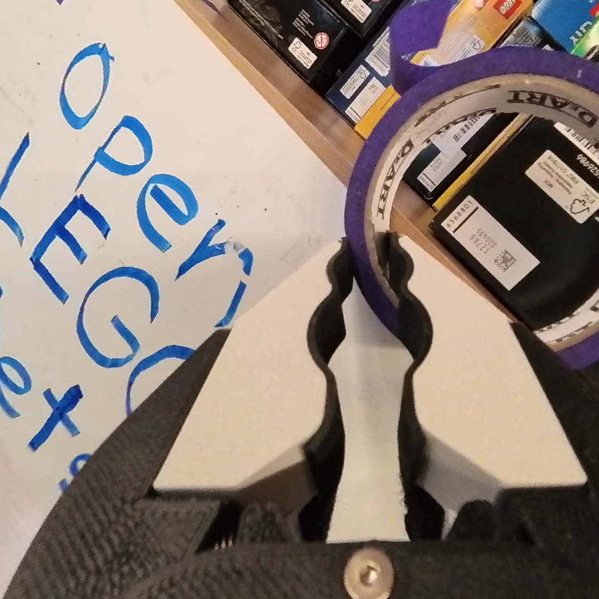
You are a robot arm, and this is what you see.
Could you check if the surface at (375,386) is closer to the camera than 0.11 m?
no
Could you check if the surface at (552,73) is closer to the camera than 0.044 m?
no
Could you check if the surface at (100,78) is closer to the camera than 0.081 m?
no
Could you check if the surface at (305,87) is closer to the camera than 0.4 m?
yes
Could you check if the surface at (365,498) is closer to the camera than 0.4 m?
yes
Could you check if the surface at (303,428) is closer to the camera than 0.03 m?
no
